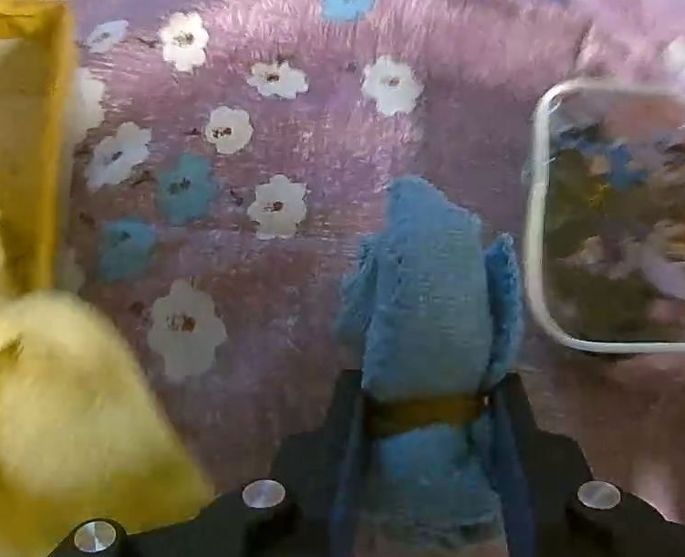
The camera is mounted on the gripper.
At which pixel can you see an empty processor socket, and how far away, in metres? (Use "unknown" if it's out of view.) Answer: unknown
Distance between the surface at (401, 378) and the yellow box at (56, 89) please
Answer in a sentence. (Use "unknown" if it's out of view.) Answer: The distance separating the surface at (401, 378) and the yellow box at (56, 89) is roughly 0.106m.
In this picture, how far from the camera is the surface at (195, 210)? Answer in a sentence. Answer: Measured from the camera, the surface at (195, 210) is 0.164m away.
